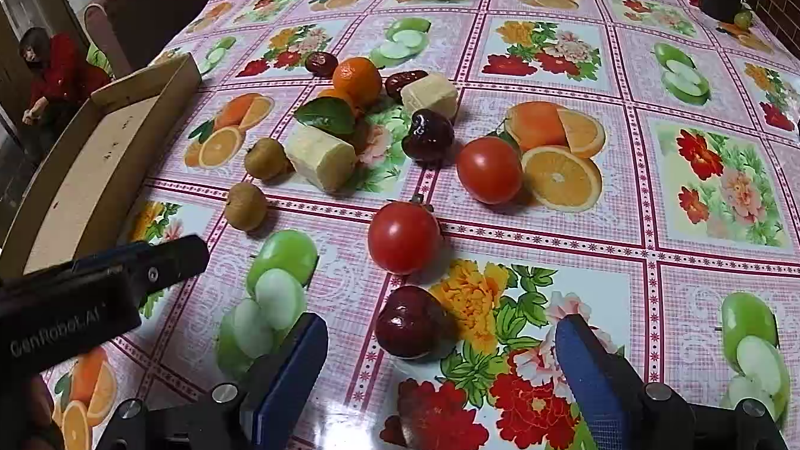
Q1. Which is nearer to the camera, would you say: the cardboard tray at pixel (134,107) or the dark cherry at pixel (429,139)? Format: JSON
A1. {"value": "dark cherry"}

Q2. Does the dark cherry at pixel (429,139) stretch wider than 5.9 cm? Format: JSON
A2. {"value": false}

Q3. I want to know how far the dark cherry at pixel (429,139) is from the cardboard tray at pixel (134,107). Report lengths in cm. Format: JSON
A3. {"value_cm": 39.5}

